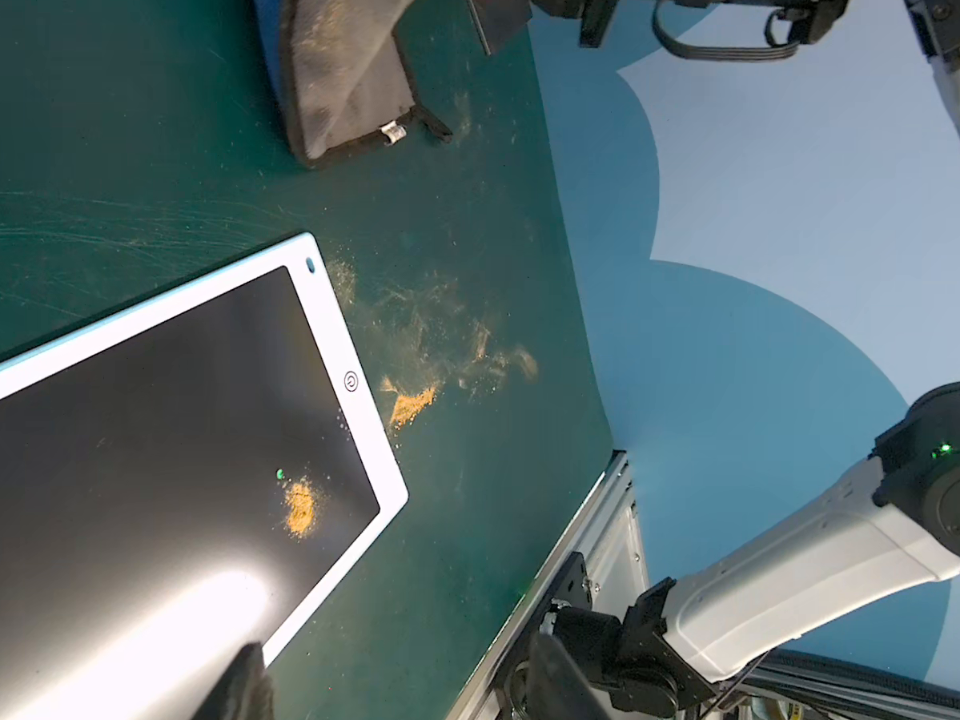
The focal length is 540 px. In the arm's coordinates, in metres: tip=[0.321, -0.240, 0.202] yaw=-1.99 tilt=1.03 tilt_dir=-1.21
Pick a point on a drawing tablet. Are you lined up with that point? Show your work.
Drawing tablet: at (58, 486)
Where the gripper would land if lowered straight down: (41, 525)
Gap right in the image ≈ 0.004 m
Gap up in the image ≈ 0.014 m
Image right, in the arm's axes = (cos(yaw), sin(yaw)) = (cos(-1.99), sin(-1.99)) = (-0.407, -0.913)
Image up, in the arm's axes = (-sin(yaw), cos(yaw)) = (0.913, -0.407)
Move = gap right × image right + gap up × image up = 0.004 × (-0.407, -0.913) + 0.014 × (0.913, -0.407) = (0.011, -0.009) m
Goal = tip + move = (0.321, -0.240) + (0.011, -0.009) = (0.332, -0.249) m
Distance to move = √(0.011² + (-0.009)²) = 0.014 m
Lined up (within 0.02 m)? 0.014 < 0.02, so yes
